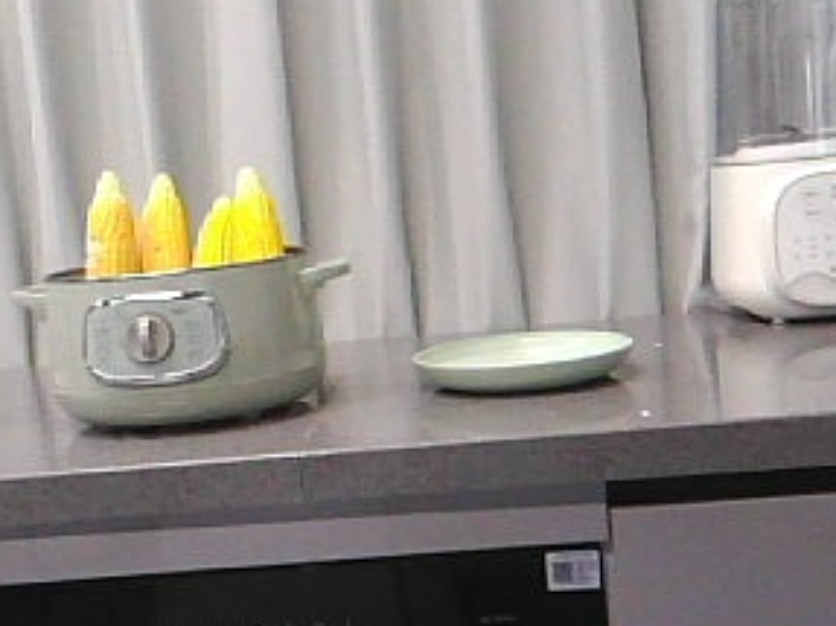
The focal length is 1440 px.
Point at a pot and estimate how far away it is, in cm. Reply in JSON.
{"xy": [187, 345], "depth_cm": 116.3}
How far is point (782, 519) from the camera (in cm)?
106.1
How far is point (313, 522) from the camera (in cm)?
109.4
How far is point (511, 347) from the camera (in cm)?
137.0
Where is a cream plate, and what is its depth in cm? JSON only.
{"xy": [537, 368], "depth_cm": 120.1}
